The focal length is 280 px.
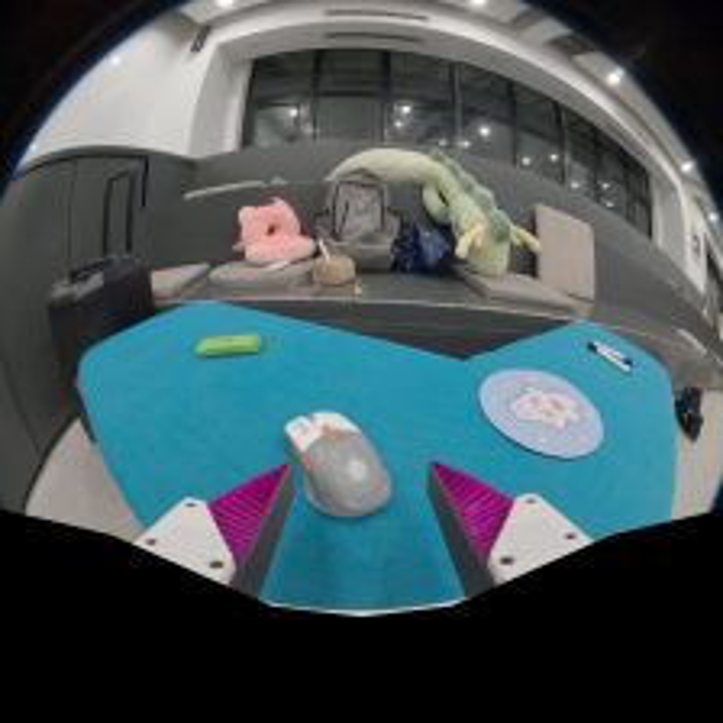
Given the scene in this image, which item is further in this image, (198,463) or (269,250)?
(269,250)

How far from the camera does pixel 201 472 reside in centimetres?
22.0

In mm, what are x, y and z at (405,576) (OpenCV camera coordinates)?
(30, 151, 153)

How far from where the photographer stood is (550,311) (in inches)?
32.21

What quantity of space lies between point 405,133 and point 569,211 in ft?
5.366

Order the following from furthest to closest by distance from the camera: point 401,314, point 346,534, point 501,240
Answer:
point 501,240, point 401,314, point 346,534

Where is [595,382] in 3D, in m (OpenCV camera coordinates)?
(0.435, 0.041, 0.387)

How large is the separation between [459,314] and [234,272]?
30.81 inches

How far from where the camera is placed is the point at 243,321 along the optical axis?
1.894 ft

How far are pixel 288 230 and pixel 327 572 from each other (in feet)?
4.008

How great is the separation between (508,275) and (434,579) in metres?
1.306

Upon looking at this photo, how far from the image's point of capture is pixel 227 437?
0.268 metres

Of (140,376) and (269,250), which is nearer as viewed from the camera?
(140,376)

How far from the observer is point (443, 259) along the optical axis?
1181 millimetres

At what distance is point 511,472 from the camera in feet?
0.773

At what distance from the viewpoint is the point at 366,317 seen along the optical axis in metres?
0.767

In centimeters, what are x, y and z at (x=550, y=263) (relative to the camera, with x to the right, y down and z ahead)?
(96.4, -49.8, 114.4)

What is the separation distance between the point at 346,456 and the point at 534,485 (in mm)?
185

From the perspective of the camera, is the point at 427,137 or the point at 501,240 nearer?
the point at 501,240

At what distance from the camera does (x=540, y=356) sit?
48.1 cm

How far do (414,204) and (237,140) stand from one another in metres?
2.043

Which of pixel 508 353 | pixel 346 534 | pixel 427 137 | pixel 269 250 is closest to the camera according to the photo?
pixel 346 534

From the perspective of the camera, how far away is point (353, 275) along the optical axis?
929 millimetres
